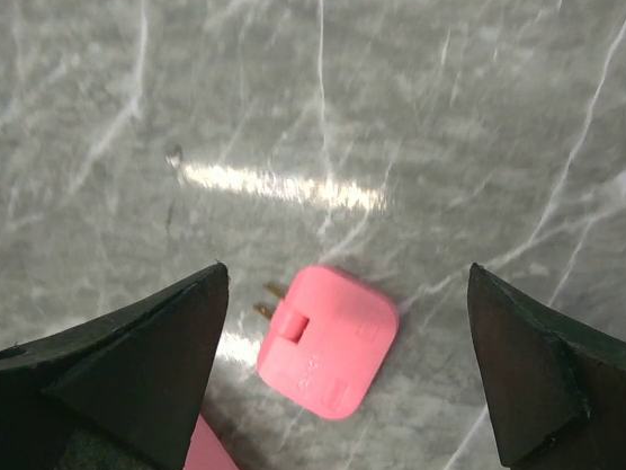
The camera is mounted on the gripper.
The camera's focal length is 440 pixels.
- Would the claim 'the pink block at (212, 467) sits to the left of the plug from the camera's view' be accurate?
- yes
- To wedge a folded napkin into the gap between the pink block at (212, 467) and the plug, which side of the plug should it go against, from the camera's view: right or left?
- left
